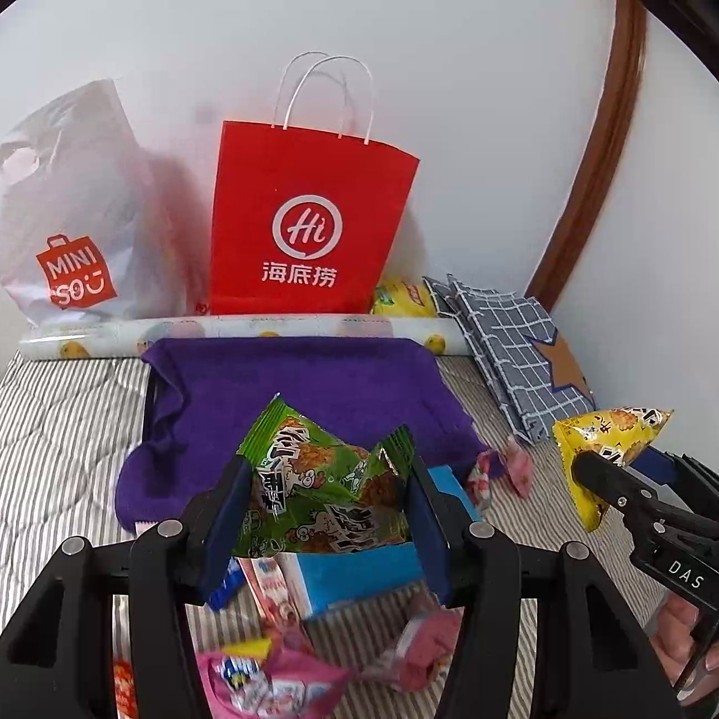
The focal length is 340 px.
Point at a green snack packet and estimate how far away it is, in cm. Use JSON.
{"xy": [325, 487], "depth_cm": 9.8}
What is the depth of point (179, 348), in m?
0.361
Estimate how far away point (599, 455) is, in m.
0.132
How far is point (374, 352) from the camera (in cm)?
44.7
